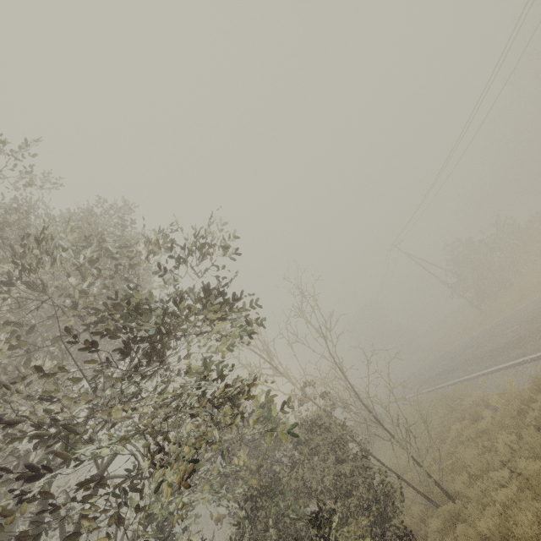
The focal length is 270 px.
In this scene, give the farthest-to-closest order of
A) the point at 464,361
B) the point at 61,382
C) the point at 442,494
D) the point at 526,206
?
the point at 526,206, the point at 464,361, the point at 442,494, the point at 61,382

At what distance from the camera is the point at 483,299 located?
29328 millimetres

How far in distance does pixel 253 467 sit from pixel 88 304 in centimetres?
541

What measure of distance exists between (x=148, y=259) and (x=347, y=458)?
9.80m

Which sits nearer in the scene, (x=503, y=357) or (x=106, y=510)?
(x=106, y=510)

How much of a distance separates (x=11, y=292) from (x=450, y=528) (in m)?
11.9

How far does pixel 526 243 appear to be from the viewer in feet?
83.2

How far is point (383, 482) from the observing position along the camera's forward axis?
888 centimetres

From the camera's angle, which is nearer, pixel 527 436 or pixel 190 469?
pixel 190 469

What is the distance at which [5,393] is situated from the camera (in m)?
4.26

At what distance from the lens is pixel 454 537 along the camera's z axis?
290 inches

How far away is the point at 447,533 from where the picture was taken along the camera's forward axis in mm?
7844

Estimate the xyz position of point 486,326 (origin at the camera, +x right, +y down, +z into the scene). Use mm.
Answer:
(19075, 4965, 23891)

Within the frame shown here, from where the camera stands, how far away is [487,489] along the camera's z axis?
7805 millimetres

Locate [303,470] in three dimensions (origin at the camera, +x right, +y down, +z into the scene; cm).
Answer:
(110, 659, 891)

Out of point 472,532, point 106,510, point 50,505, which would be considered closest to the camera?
point 50,505

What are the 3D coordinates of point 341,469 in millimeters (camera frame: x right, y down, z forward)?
(2330, 6572, 8930)

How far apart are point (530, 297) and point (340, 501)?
848 inches

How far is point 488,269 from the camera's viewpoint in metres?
27.8

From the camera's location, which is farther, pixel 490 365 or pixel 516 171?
pixel 516 171
